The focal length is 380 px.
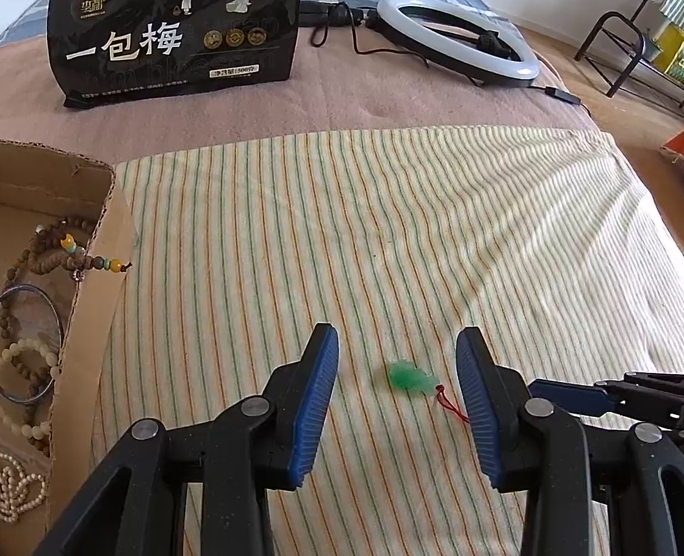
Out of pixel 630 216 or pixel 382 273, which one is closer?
pixel 382 273

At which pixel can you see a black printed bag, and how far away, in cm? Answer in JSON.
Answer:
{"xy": [176, 14], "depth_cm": 24.3}

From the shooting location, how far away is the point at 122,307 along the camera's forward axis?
0.660 ft

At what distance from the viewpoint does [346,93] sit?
338mm

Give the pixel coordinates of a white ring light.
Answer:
(457, 38)

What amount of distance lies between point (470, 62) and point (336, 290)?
1.070 ft

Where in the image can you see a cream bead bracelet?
[21,386]

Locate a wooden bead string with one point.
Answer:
(60, 256)

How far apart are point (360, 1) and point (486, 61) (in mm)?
266

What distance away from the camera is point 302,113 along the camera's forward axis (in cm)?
31.1

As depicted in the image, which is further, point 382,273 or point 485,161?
point 485,161

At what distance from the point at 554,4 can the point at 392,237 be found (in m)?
2.063

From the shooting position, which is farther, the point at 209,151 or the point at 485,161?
the point at 485,161

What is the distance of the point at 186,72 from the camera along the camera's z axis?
281mm

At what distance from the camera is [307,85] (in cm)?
33.4

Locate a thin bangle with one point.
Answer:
(24, 340)

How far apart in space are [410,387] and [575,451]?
0.157 metres

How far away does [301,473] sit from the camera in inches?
2.87

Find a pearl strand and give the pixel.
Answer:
(8, 481)

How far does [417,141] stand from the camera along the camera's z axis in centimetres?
31.5

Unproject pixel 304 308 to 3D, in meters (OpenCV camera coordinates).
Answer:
(-0.023, 0.018, 0.226)

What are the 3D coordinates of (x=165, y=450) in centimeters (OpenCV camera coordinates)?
(-4.0, 3.9, 7.1)

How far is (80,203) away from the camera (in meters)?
0.195
